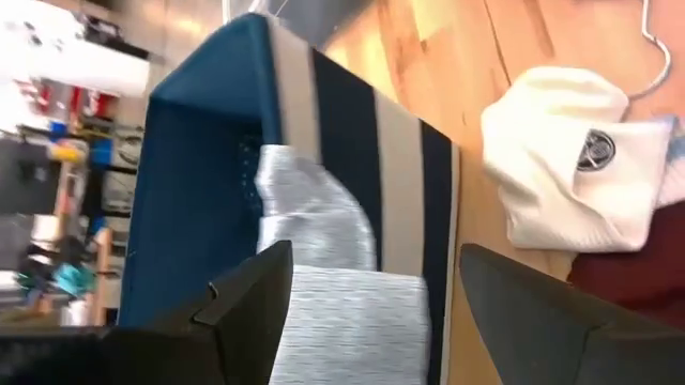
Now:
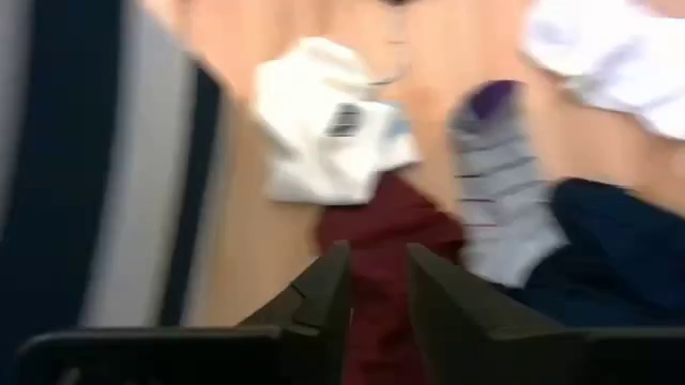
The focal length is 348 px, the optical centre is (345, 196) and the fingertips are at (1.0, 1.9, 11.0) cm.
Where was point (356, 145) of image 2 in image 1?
[615, 179]
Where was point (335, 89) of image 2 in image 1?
[573, 117]
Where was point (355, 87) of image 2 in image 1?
[600, 109]
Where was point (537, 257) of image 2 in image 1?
out of view
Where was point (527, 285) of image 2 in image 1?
out of view
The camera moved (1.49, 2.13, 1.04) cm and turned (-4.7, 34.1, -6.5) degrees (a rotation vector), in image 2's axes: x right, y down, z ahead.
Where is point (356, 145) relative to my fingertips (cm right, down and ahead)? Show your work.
Match in image 1: (615, 179)
Lens distortion: small
Without the rotation = (615, 179) rotated by (4.7, -34.1, 6.5) degrees = (370, 170)
Shift in y = 170 - 145 = 25 px
Pixels from centre = 170 - 196 = -26 px
Depth = (focal length × move down - pixels from centre × move ahead) / shift = (348 × 2.13 - (-26) × 1.04) / 25 = (741.24 - (-27.04)) / 25 = 768.28 / 25 = 30.7 cm
Right of the camera = (x - centre x) × depth / focal length = (356 - 345) × 30.7 / 348 = 1.0 cm
Down from the camera = (y - centre y) × depth / focal length = (145 - 196) × 30.7 / 348 = -4.5 cm
Offset = (right, down, depth) - fingertips = (1.0, -4.5, 30.7) - (1.0, 1.9, 11.0) = (0.0, -6.4, 19.7) cm
Between the fingers? no
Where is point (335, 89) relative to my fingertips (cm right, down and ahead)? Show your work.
Match in image 1: (573, 117)
Lens distortion: small
Without the rotation = (573, 117) rotated by (4.7, -34.1, 6.5) degrees = (349, 114)
Shift in y = 114 - 89 = 25 px
Pixels from centre = 114 - 196 = -82 px
Depth = (focal length × move down - pixels from centre × move ahead) / shift = (348 × 2.13 - (-82) × 1.04) / 25 = (741.24 - (-85.28)) / 25 = 826.52 / 25 = 33.1 cm
Right of the camera = (x - centre x) × depth / focal length = (335 - 345) × 33.1 / 348 = -1.0 cm
Down from the camera = (y - centre y) × depth / focal length = (89 - 196) × 33.1 / 348 = -10.2 cm
Offset = (right, down, depth) - fingertips = (-1.0, -10.2, 33.1) - (1.0, 1.9, 11.0) = (-2.0, -12.1, 22.1) cm
Between the fingers? no
